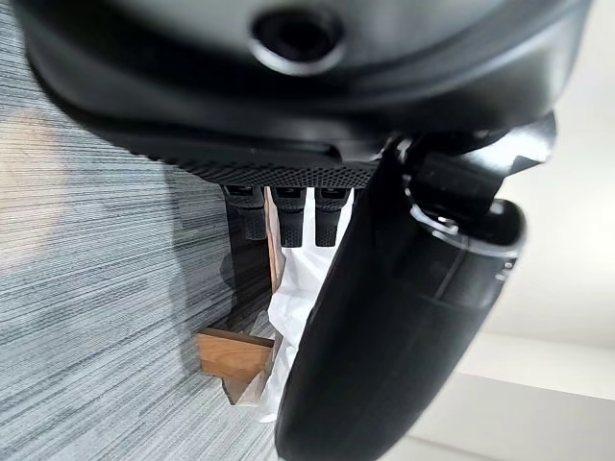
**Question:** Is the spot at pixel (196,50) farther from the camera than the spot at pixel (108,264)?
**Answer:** No

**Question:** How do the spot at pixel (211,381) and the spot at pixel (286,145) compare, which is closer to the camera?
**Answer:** The spot at pixel (286,145)

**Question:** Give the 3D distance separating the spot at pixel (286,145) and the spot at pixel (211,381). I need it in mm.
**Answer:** 1140 mm

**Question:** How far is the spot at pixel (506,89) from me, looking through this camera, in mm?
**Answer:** 51 mm

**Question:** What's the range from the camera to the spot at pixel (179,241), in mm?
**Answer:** 907 mm

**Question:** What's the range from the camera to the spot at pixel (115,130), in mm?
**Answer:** 63 mm

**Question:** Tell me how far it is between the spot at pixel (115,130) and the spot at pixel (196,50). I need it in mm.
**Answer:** 28 mm

